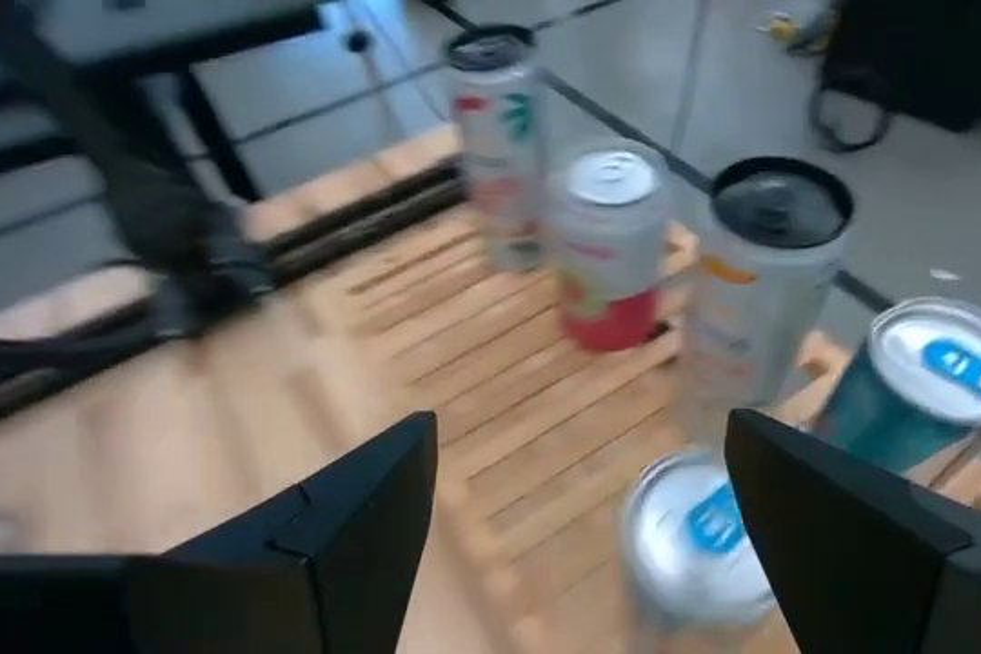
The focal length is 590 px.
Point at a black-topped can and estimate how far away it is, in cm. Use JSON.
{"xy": [774, 233], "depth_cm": 21.9}
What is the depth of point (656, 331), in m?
0.388
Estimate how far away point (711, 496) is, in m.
0.178
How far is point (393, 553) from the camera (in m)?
0.081
